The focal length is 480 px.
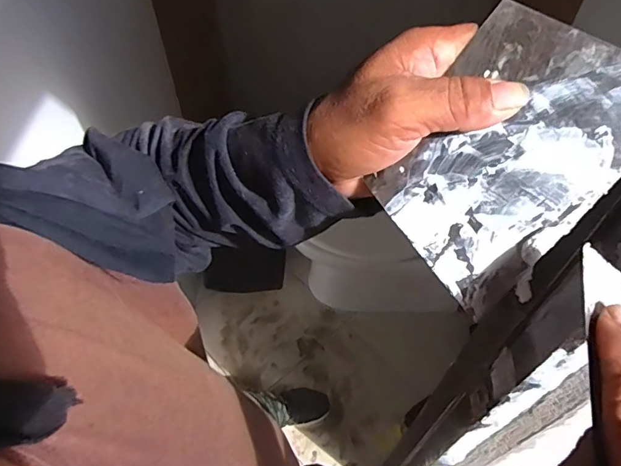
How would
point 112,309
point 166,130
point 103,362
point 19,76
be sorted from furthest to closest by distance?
point 19,76 > point 166,130 > point 112,309 > point 103,362

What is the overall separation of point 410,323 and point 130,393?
154.8 centimetres

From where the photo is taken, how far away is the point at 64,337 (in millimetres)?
237

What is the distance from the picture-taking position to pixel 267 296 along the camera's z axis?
1.910 meters

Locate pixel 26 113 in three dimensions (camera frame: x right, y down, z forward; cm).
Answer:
(-43.1, -18.3, 76.2)

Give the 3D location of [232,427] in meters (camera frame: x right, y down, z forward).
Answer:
(-0.052, 0.130, 0.328)

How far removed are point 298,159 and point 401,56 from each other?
0.238 feet

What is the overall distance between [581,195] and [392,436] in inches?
58.18

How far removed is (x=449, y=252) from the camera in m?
0.249

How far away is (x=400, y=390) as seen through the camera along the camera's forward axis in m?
1.599

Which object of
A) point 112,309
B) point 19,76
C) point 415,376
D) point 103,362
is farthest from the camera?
point 415,376

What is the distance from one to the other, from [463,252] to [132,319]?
0.657 feet

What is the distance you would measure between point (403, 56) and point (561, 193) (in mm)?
102

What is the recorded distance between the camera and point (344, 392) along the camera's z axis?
1675 mm

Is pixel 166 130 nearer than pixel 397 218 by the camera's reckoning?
No

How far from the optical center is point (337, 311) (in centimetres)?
183.3

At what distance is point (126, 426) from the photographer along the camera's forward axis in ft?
0.774

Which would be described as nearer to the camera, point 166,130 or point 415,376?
point 166,130

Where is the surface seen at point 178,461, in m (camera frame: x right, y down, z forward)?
(-0.068, 0.119, 0.258)

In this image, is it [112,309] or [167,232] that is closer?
[112,309]

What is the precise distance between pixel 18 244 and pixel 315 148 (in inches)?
5.97

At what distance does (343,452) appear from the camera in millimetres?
1565

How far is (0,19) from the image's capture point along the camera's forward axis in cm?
73.6
